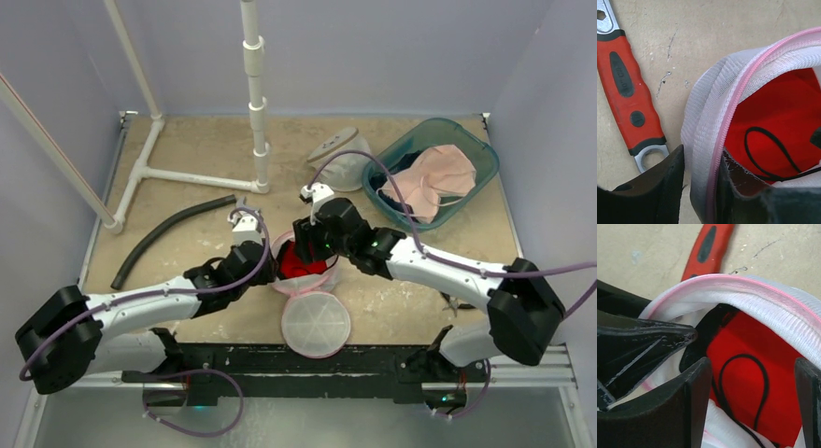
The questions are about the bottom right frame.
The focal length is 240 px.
the red bra at (776,344) distance from the point at (605,436) - 18 cm.
the point at (601,443) vs the point at (717,420) farther - The point at (717,420).
camera depth of the red bra at (776,344) - 21 cm.
